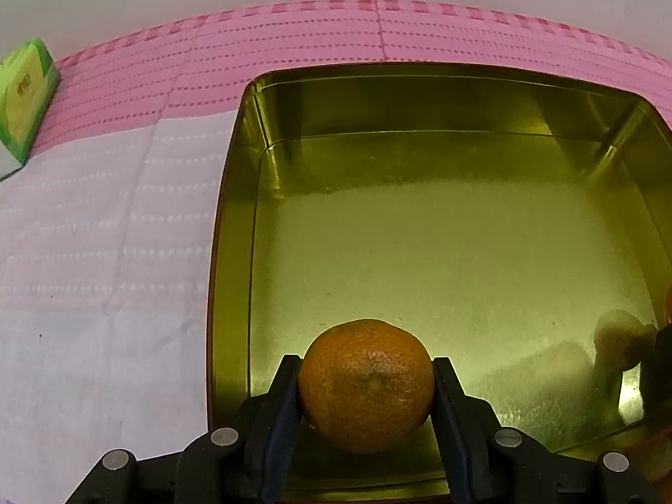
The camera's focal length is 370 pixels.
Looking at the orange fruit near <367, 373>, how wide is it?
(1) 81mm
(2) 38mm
(2)
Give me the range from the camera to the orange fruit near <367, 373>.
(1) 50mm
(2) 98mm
(2)
